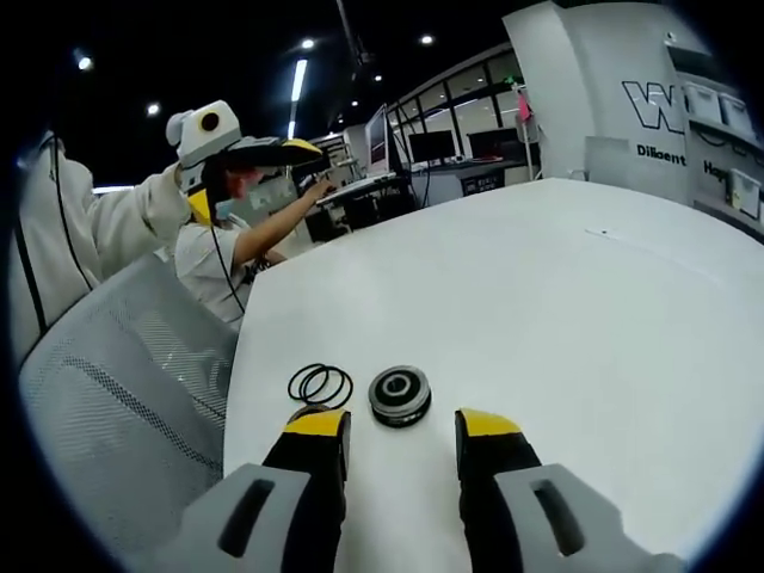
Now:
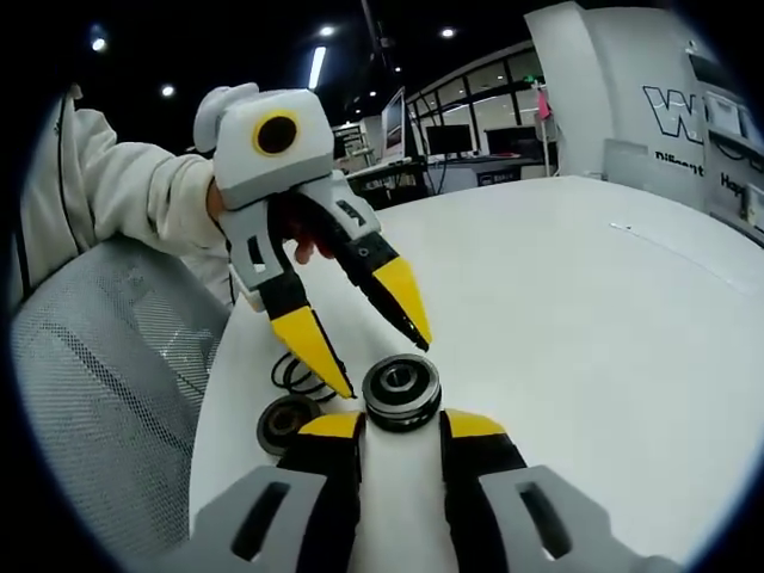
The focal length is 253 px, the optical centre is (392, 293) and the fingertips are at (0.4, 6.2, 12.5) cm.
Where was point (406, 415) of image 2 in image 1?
[404, 414]
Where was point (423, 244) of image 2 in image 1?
[411, 257]
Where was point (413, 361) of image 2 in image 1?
[407, 371]
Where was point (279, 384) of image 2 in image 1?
[296, 397]
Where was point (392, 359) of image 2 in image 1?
[391, 370]
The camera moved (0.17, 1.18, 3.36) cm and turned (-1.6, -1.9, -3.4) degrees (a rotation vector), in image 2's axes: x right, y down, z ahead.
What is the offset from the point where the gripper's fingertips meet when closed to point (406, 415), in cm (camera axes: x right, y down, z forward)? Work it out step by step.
In image 1: (404, 414)
Lens distortion: too large to triangulate
Depth by eye ≈ 11.1 cm
Right of the camera ≈ 0.7 cm
Down from the camera ≈ 5.9 cm
Offset = (right, down, depth) − fingertips = (0.7, 5.9, 11.1) − (0.4, 6.2, 12.5) = (0.3, -0.3, -1.4) cm
Between the fingers? yes
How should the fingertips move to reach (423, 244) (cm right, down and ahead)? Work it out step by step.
In image 1: (411, 257)
Lens distortion: too large to triangulate
Depth by eye ≈ 34.2 cm
Right of the camera = (x − centre x) × depth / focal length = (423 − 392) × 34.2 / 253 = 4.2 cm
Down from the camera = (y − centre y) × depth / focal length = (244 − 293) × 34.2 / 253 = -6.6 cm
Offset = (right, down, depth) − fingertips = (4.2, -6.6, 34.2) − (0.4, 6.2, 12.5) = (3.8, -12.8, 21.7) cm
Between the fingers? no
